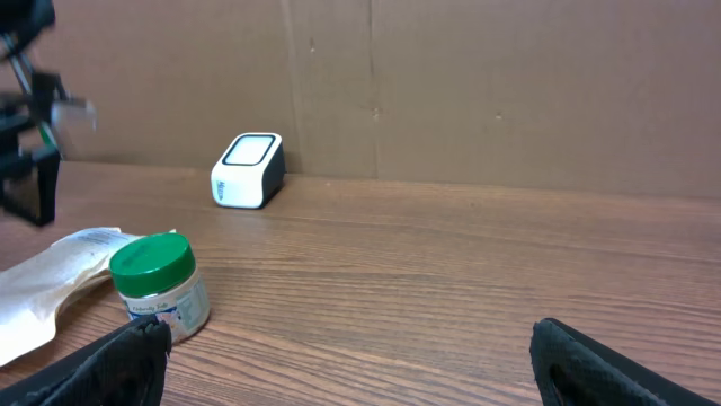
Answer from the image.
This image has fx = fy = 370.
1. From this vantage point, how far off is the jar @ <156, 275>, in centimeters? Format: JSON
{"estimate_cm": 29.9}
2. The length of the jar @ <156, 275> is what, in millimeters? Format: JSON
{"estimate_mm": 100}
